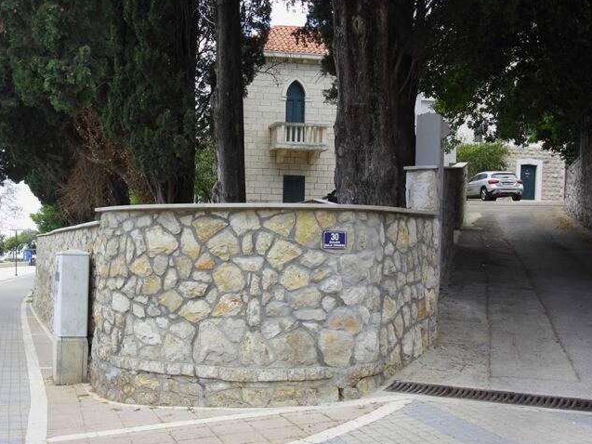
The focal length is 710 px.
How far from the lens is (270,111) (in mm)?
31048

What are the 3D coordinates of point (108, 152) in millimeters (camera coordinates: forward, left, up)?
(17438, 4682, 1728)

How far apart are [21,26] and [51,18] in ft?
4.91

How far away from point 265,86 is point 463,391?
1000 inches

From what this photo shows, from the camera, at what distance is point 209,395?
670 cm

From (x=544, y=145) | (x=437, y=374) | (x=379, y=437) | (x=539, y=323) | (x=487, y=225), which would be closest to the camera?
(x=379, y=437)

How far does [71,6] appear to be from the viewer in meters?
13.4

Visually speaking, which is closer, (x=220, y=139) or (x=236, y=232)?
(x=236, y=232)

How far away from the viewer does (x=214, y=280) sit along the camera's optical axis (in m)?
6.69

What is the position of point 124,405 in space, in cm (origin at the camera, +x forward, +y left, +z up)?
(708, 171, -184)

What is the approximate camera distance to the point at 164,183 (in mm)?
15206

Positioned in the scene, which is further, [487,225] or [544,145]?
[544,145]

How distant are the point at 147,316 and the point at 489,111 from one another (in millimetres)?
16481

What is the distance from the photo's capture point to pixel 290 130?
3023 cm

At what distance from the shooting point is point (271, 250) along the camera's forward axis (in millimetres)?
6618

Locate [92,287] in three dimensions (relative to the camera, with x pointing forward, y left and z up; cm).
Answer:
(839, 244, -79)

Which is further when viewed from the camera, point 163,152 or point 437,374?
point 163,152

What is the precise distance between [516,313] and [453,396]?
9.94 ft

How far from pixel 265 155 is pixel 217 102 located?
1787cm

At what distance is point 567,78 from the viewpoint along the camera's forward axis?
1415cm

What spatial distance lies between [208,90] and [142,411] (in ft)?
36.0

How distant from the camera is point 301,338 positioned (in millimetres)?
6605

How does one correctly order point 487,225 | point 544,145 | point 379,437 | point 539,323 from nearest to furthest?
point 379,437, point 539,323, point 487,225, point 544,145
